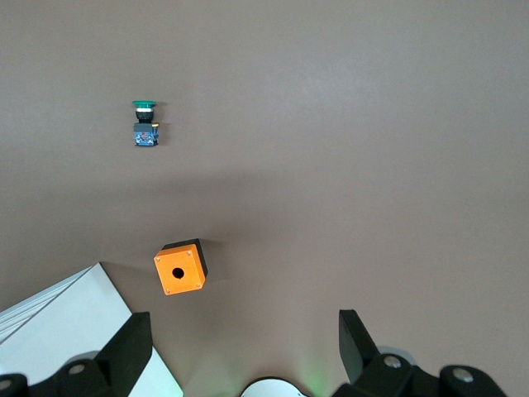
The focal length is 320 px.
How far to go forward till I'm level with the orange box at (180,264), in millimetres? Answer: approx. 405 millimetres
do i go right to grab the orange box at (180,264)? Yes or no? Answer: no
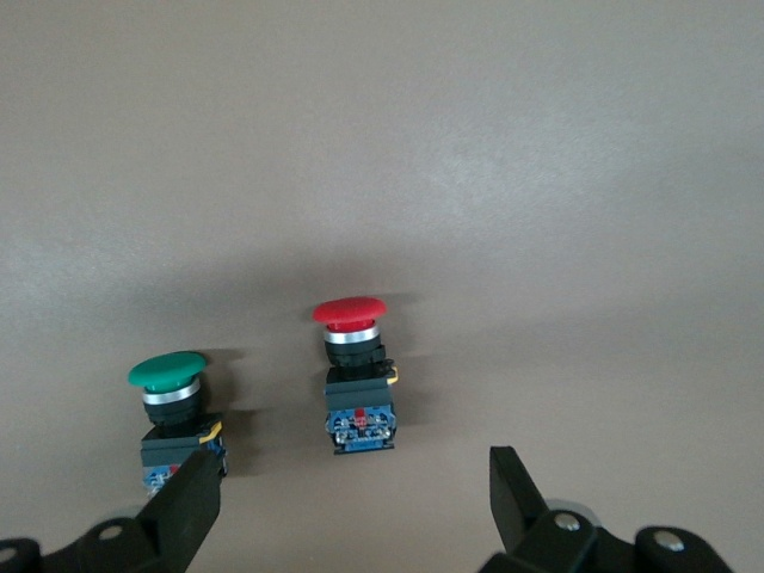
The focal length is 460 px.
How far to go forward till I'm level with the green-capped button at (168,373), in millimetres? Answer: approx. 75 millimetres
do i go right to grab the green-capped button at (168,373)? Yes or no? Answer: no
